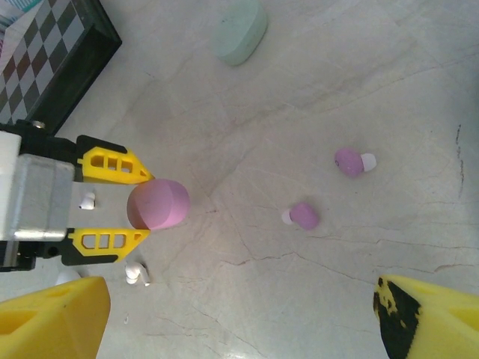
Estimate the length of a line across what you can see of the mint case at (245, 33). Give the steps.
Real span ≈ 4.1 cm
Endpoints: (221, 19), (259, 42)
Span in the image = sqrt((259 - 221)^2 + (42 - 19)^2) = 44 px
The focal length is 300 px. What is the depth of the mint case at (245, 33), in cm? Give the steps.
Distance = focal length * real span / span in the image = 300 * 4.1 / 44 = 28.0 cm
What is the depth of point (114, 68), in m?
0.403
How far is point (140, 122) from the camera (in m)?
0.352
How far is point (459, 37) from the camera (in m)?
0.190
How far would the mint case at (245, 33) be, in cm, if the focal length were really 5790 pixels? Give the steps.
Distance = focal length * real span / span in the image = 5790 * 4.1 / 44 = 539.5 cm
